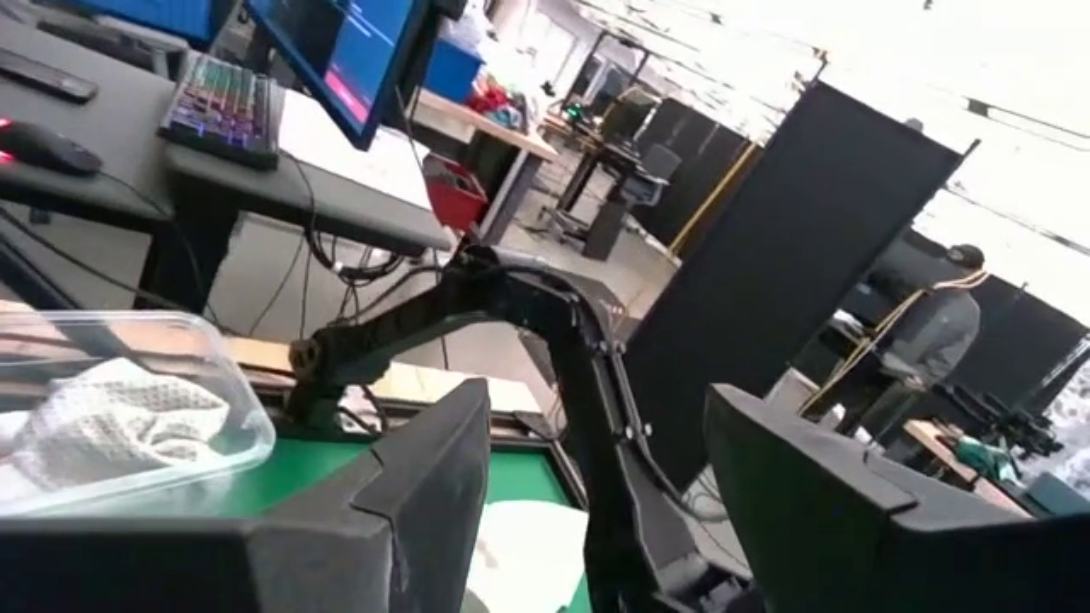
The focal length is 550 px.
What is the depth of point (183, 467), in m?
0.398
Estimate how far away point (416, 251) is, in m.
1.082
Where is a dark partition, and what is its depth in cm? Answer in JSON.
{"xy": [784, 256], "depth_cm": 189.4}
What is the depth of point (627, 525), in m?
0.342
